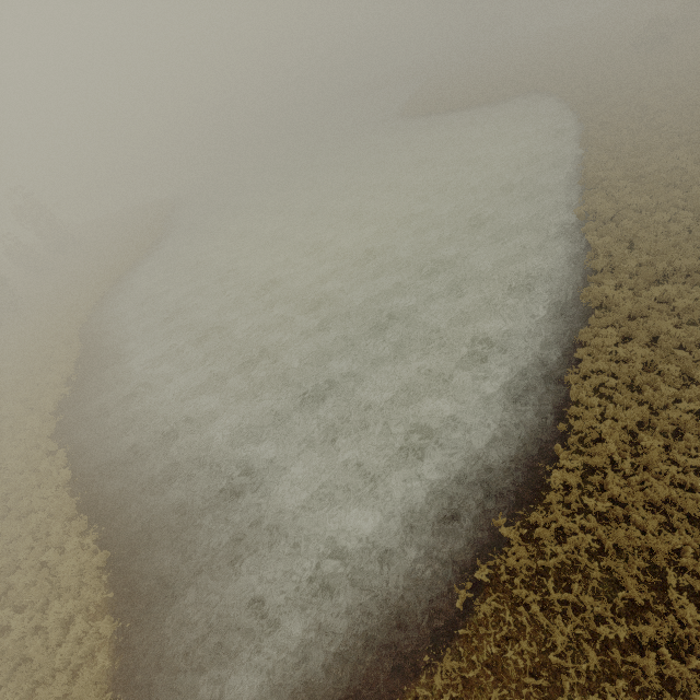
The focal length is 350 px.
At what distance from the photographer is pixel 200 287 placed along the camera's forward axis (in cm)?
2736

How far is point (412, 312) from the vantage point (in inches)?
719

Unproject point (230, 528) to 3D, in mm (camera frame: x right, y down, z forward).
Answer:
(-4240, 6331, 12391)

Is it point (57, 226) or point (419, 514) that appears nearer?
point (419, 514)

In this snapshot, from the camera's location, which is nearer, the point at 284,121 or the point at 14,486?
the point at 14,486

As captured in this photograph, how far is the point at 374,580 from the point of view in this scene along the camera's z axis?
10.1 m

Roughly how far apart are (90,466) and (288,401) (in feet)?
32.3

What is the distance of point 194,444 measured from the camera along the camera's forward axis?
15.7 meters

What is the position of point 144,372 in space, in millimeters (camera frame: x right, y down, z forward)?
(-12231, 1337, 20875)

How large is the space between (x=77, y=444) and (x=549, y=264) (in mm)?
25644

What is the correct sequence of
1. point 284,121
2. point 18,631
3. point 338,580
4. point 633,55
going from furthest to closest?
1. point 284,121
2. point 633,55
3. point 18,631
4. point 338,580

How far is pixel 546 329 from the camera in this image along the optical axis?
14.7 meters

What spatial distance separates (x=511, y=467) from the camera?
36.6ft

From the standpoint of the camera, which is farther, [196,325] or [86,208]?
[86,208]

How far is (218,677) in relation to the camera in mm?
9461

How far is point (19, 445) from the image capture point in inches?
742

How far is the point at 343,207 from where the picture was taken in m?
31.5

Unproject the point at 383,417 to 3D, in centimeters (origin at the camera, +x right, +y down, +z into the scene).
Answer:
(134, 271, 1409)

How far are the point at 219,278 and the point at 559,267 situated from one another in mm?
23180

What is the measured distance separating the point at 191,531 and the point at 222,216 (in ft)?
113

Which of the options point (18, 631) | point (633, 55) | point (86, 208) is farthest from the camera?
point (86, 208)
